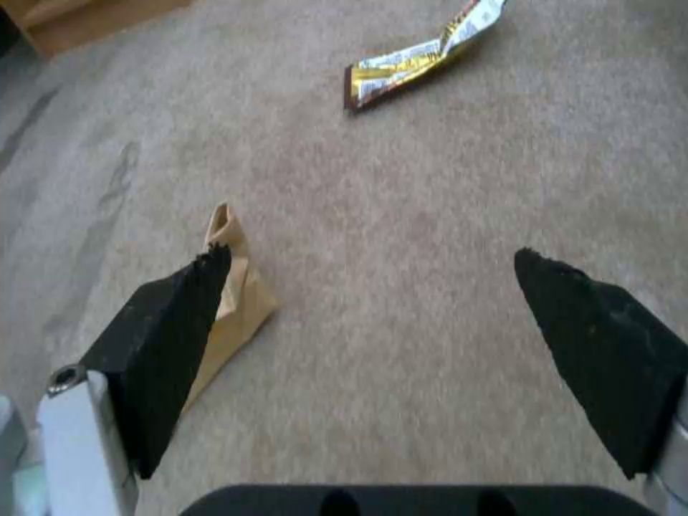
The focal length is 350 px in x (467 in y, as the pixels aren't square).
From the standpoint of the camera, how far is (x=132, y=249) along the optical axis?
0.417m

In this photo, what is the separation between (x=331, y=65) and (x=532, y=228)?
0.317 m

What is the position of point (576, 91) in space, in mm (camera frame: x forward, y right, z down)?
(338, 225, -122)

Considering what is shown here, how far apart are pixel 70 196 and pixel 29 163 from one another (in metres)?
0.169

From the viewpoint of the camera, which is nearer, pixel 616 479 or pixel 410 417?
pixel 616 479

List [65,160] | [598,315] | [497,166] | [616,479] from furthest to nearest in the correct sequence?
[65,160], [497,166], [616,479], [598,315]

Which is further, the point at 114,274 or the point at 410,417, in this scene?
the point at 114,274

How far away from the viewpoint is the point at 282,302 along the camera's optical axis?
323 millimetres

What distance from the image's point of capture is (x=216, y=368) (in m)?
0.298

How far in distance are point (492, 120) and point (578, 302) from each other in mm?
297

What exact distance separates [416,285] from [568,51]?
262mm

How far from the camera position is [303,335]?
30.2cm

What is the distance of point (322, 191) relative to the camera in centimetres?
37.4

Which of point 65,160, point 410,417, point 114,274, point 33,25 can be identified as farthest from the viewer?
point 33,25

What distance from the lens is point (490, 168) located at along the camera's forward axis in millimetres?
325

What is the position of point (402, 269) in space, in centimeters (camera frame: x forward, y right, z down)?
(30.4, 5.0, 0.7)

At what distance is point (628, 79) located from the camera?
327 millimetres

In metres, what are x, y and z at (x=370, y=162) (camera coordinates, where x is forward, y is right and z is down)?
(0.374, 0.028, -0.077)

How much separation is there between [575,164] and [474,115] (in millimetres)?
103

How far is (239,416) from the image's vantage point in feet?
0.933

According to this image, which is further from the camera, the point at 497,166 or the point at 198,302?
the point at 497,166

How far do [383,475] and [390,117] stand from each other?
0.283 metres

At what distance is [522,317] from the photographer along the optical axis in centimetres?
25.6
